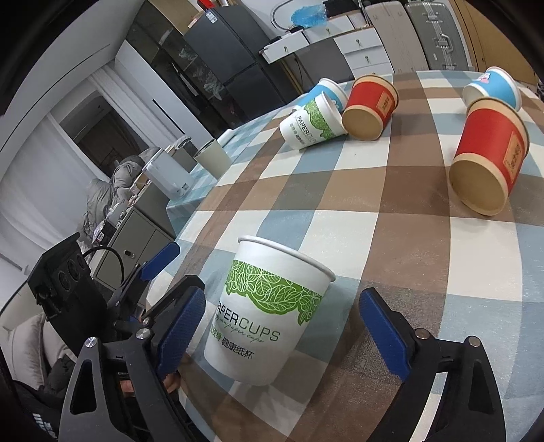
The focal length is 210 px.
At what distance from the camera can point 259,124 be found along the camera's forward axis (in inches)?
35.37

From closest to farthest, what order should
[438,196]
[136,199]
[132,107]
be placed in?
1. [438,196]
2. [136,199]
3. [132,107]

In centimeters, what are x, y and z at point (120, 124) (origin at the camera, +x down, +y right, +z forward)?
(-227.3, -332.3, 290.0)

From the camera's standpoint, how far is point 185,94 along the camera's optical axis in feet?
7.148

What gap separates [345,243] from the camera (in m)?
0.177

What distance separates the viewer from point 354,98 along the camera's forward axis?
0.223 metres

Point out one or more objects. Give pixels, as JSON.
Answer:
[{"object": "green leaf band", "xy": [268, 290]}]

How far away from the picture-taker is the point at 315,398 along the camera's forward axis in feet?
0.361

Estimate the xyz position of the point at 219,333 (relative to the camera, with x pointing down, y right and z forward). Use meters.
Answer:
(0.060, -0.038, 0.114)

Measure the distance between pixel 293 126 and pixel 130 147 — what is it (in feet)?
15.162

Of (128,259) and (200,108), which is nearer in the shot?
(128,259)

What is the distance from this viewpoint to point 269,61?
136.1cm

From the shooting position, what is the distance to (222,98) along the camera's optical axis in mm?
2056

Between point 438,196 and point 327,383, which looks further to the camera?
point 438,196

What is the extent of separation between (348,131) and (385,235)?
6.66 inches

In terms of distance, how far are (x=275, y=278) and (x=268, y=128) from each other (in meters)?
0.491

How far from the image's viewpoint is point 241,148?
80.3cm

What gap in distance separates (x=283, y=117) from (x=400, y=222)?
455 millimetres
